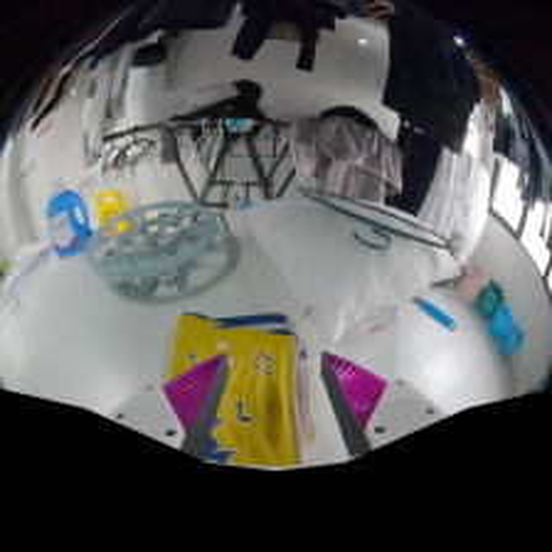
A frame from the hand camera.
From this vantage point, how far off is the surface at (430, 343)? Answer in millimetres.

1289

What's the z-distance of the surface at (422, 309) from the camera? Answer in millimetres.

414

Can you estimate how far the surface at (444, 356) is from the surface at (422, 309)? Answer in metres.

1.366

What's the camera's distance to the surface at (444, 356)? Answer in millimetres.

1193

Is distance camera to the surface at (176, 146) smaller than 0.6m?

nope

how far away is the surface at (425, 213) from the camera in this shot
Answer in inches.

44.7

